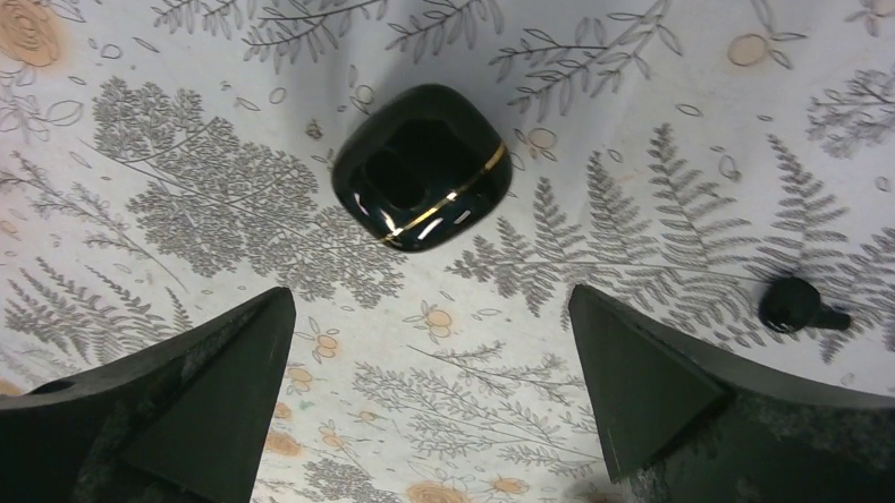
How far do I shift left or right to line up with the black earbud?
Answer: right 11.5 centimetres
